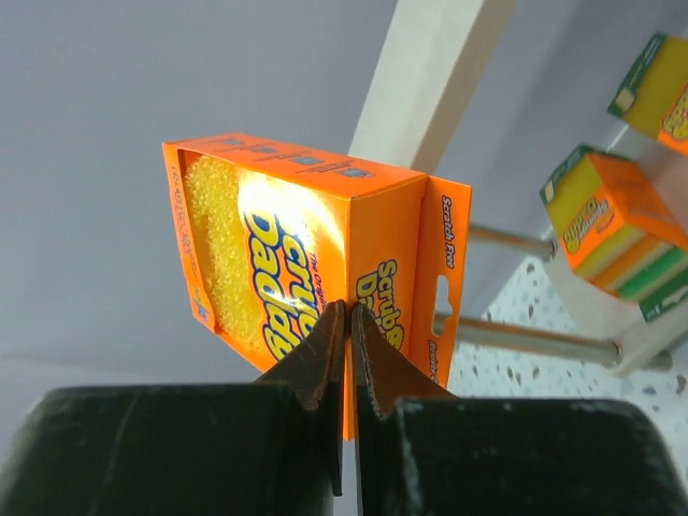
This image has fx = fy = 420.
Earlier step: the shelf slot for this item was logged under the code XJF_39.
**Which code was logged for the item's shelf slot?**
The shelf slot was logged under the code XJF_39.

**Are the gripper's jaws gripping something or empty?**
The jaws are closed on an orange box.

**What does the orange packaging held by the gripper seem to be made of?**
Thin printed cardboard

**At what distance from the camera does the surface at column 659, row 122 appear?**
337 millimetres

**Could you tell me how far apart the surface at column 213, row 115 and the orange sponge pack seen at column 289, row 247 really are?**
452 millimetres

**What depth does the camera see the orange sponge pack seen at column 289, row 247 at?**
158 millimetres

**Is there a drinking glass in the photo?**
No, there isn't.

